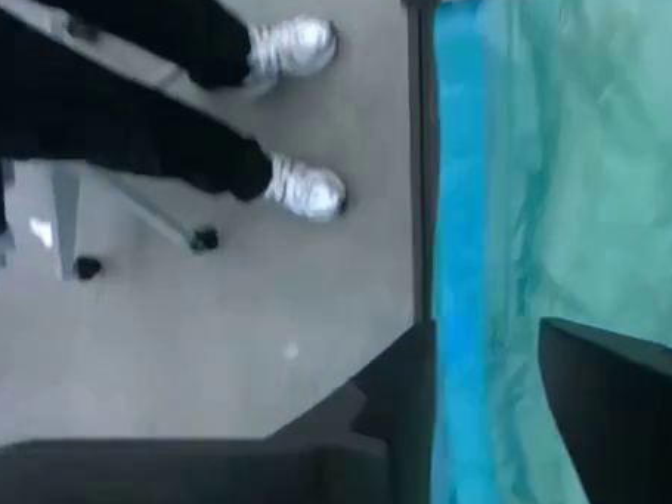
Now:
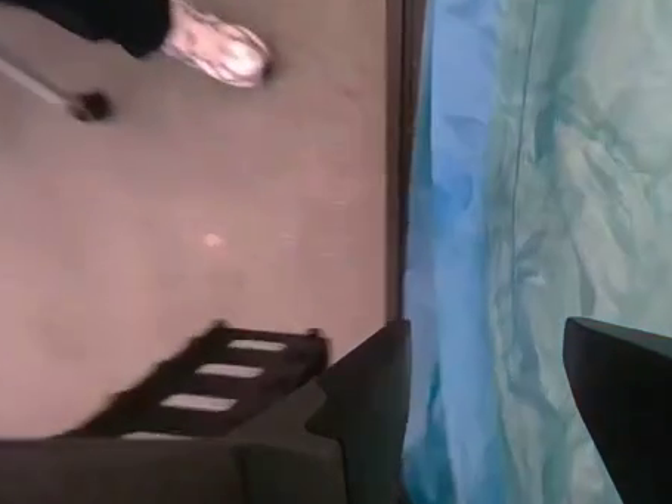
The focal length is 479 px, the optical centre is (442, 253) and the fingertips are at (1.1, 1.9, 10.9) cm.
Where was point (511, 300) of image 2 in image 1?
[508, 420]
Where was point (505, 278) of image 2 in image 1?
[503, 402]
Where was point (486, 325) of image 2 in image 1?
[489, 438]
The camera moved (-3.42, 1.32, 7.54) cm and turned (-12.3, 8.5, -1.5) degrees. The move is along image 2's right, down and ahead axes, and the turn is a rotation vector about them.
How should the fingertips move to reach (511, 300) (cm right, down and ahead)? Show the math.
Match in image 1: (508, 420)
Lens distortion: small
Without the rotation = (508, 420) rotated by (12.3, -8.5, 1.5) degrees = (432, 311)
Parallax in x = 432 − 511 = -79 px
Pixels from centre = 432 − 442 = -10 px
Depth = (focal length × move right − pixels from centre × move ahead) ÷ parallax = (479 × (-3.42) − (-10) × 7.54) ÷ (-79) = (-1638.18 − (-75.4)) ÷ (-79) = -1562.78 ÷ (-79) = 19.8 cm
Right of the camera = (x − centre x) × depth ÷ focal length = (511 − 442) × 19.8 ÷ 479 = 2.9 cm
Down from the camera = (y − centre y) × depth ÷ focal length = (300 − 253) × 19.8 ÷ 479 = 1.9 cm
Offset = (right, down, depth) − fingertips = (2.9, 1.9, 19.8) − (1.1, 1.9, 10.9) = (1.8, 0.0, 8.9) cm
If I closed now, would that point be between the fingertips? no
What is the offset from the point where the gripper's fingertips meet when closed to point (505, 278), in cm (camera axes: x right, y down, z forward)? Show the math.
Match in image 1: (503, 402)
Lens distortion: small
Without the rotation = (503, 402) rotated by (12.3, -8.5, 1.5) degrees = (428, 294)
Parallax in x = 428 − 505 = -77 px
Pixels from centre = 428 − 442 = -14 px
Depth = (focal length × move right − pixels from centre × move ahead) ÷ parallax = (479 × (-3.42) − (-14) × 7.54) ÷ (-77) = (-1638.18 − (-105.56)) ÷ (-77) = -1532.62 ÷ (-77) = 19.9 cm
Right of the camera = (x − centre x) × depth ÷ focal length = (505 − 442) × 19.9 ÷ 479 = 2.6 cm
Down from the camera = (y − centre y) × depth ÷ focal length = (278 − 253) × 19.9 ÷ 479 = 1.0 cm
Offset = (right, down, depth) − fingertips = (2.6, 1.0, 19.9) − (1.1, 1.9, 10.9) = (1.5, -0.9, 9.0) cm
If I closed now, would that point be between the fingertips? no
